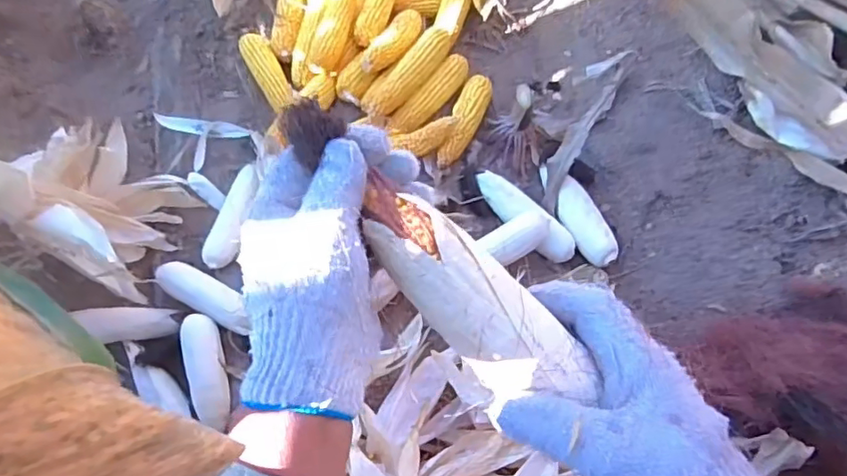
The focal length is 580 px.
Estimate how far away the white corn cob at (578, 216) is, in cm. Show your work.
Endpoints: (543, 164), (608, 266)
Real size ≈ 19.8 cm
Size in the image = √((608 − 543)² + (266 − 164)²) = 121 px
Depth = focal length × real size ÷ size in the image = 580 × 19.8 ÷ 121 = 94.9 cm
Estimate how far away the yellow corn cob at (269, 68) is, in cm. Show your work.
Endpoints: (244, 33), (285, 107)
Real size ≈ 14.9 cm
Size in the image = √((285 − 244)² + (107 − 33)²) = 85 px
Depth = focal length × real size ÷ size in the image = 580 × 14.9 ÷ 85 = 101.7 cm
